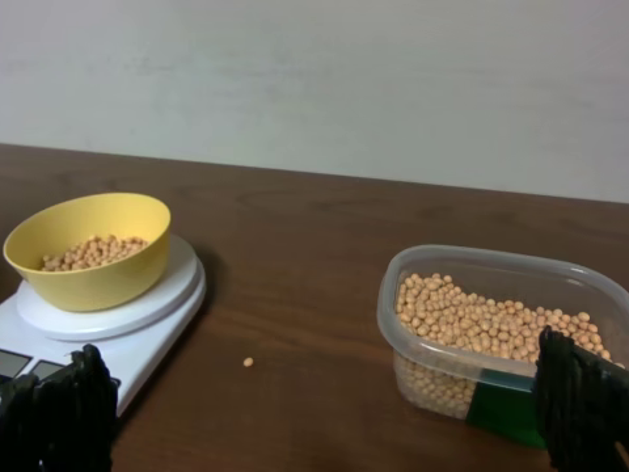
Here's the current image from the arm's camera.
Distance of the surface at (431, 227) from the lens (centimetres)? 50.0 cm
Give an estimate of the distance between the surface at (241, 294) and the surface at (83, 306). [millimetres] 133 mm
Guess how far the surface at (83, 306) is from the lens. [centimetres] 30.3 cm
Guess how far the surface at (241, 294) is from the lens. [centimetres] 39.2 cm
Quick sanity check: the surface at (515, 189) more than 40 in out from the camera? no
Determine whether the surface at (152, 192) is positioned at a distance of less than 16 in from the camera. no
